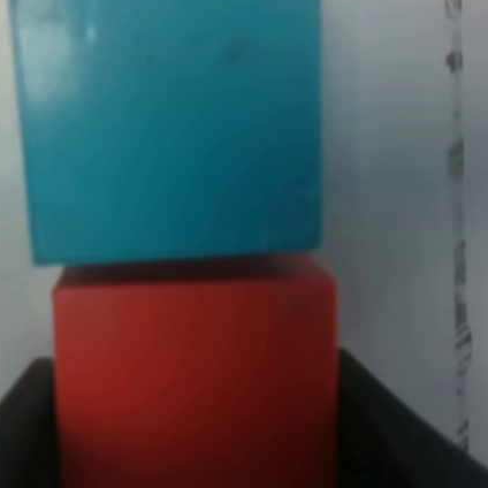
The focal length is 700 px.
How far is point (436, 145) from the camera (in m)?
0.131
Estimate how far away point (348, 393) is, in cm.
10.3
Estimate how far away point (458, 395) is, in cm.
9.7
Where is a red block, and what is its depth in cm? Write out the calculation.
Location: (192, 373)
Edge pixels: (54, 375), (337, 370)
Apparent size = sqrt((337 - 54)^2 + (375 - 370)^2) = 283 px
Real size: about 4.1 cm
Distance = focal length * real size / apparent size = 700 * 4.1 / 283 = 10.1 cm
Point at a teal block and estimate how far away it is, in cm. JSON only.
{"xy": [169, 103], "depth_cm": 8.8}
